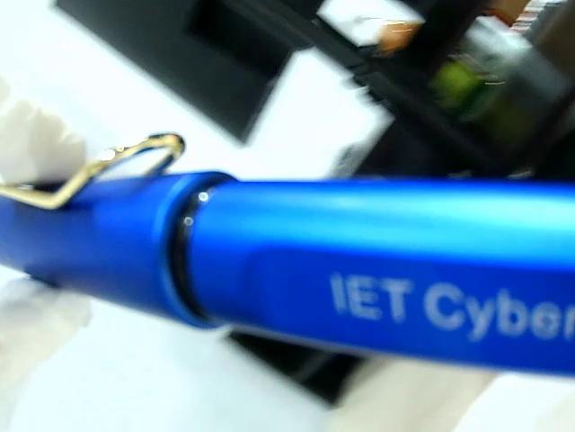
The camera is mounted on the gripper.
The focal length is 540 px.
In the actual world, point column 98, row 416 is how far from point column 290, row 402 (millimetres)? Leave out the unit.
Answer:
175
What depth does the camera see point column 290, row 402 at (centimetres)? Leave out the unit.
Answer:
45.8
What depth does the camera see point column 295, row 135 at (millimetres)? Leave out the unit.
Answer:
588
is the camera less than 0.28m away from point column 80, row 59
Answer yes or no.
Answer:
no
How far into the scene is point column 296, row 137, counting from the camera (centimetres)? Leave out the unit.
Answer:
58.7
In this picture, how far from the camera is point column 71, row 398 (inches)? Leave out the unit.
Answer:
15.4
